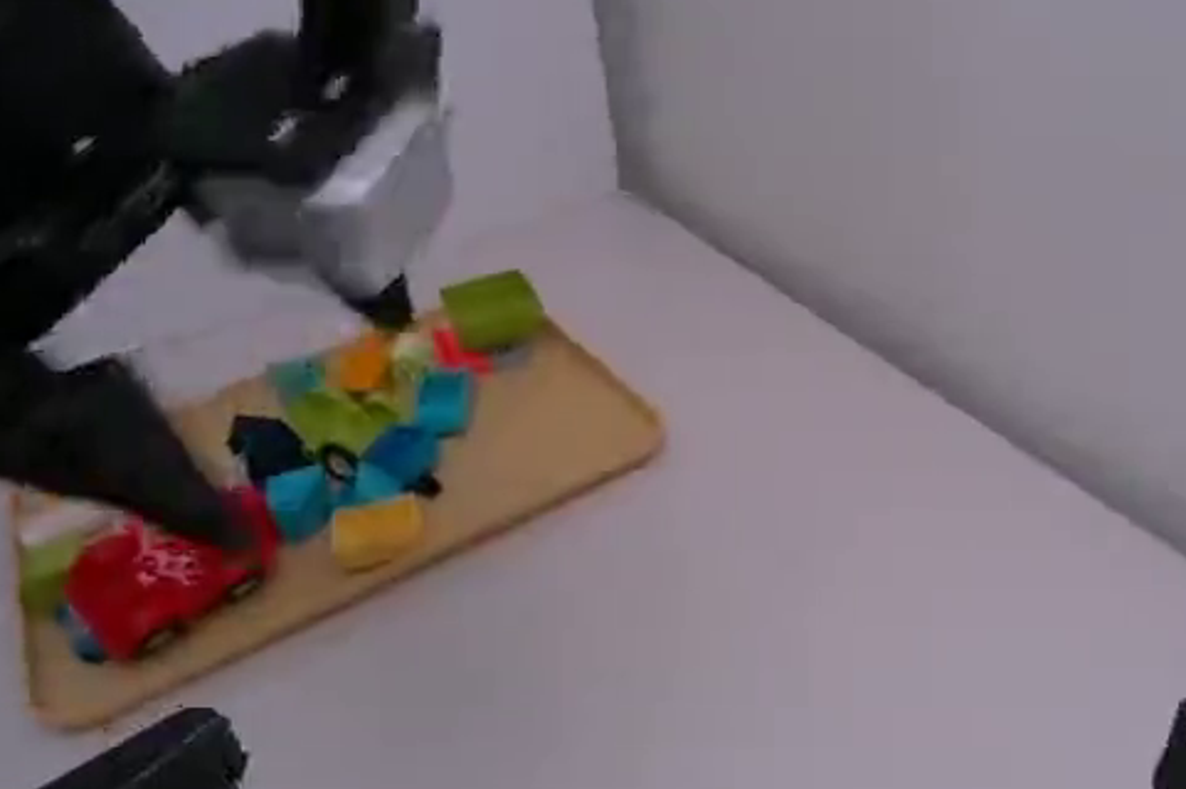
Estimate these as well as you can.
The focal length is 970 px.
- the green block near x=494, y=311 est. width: 2.7 inches.
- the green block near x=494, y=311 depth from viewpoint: 28.0 inches.
